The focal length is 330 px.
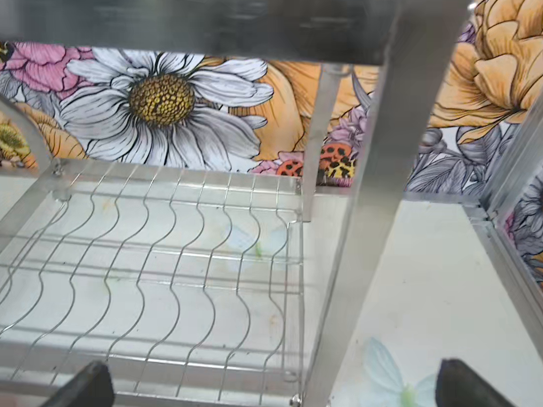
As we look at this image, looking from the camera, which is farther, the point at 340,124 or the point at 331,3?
the point at 340,124

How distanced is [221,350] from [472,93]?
1.556 ft

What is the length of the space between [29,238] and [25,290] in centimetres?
8.7

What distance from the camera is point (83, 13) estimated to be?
10.0 centimetres

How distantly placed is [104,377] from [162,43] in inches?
3.58

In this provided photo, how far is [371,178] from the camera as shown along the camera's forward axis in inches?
5.37

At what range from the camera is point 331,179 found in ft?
1.959

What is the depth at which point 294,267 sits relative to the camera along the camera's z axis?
454 mm

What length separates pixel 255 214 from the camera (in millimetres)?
516

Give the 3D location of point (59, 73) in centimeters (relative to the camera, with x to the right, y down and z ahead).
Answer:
(-31.3, -18.1, 48.7)

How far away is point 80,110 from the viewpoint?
0.526 metres

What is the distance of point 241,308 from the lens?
411 mm

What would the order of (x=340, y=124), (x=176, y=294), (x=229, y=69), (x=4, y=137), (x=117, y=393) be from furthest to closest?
(x=4, y=137), (x=340, y=124), (x=229, y=69), (x=176, y=294), (x=117, y=393)

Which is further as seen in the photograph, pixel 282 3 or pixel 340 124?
pixel 340 124

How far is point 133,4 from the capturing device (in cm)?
9.7

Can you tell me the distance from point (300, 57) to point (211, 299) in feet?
1.174

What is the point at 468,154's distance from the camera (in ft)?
1.800

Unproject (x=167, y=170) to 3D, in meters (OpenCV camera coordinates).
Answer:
(-0.159, -0.047, 0.508)

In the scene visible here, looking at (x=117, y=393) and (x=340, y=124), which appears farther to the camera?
(x=340, y=124)

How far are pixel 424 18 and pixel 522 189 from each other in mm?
575

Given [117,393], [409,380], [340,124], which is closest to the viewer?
[117,393]

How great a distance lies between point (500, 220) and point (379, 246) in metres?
0.550

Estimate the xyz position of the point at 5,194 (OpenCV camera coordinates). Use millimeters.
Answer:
(-425, -15, 535)
